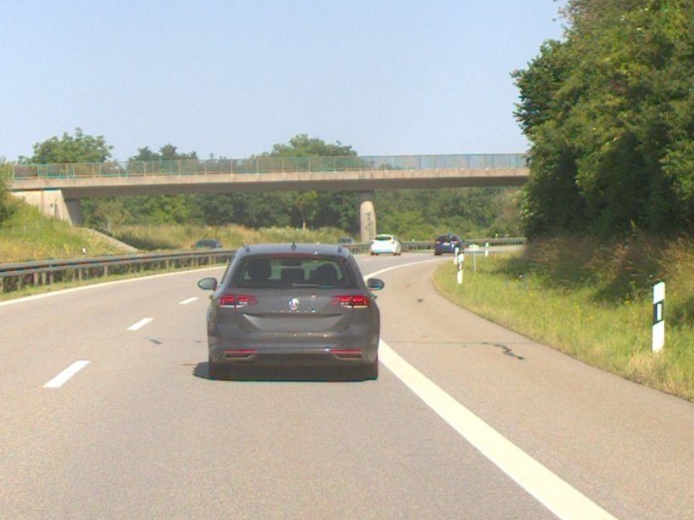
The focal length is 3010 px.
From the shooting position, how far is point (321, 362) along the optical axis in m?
28.9

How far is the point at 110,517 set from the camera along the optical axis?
1582cm

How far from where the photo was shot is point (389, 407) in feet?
85.0

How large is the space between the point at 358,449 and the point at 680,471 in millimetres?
2599

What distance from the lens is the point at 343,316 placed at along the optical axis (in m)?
28.8

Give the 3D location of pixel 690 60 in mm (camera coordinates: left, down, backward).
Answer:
(-8053, -4662, -70945)

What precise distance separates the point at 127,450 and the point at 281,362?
8260 millimetres

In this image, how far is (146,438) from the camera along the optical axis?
21.6 m

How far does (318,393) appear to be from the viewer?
28144 mm

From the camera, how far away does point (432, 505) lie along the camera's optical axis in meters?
16.8

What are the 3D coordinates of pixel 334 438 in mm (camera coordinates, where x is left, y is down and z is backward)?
(90, 1294, -21882)

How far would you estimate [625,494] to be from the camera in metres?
17.7

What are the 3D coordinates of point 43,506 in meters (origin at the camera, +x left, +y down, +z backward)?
(1.65, 1.34, -16.36)

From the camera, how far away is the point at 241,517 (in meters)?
16.0
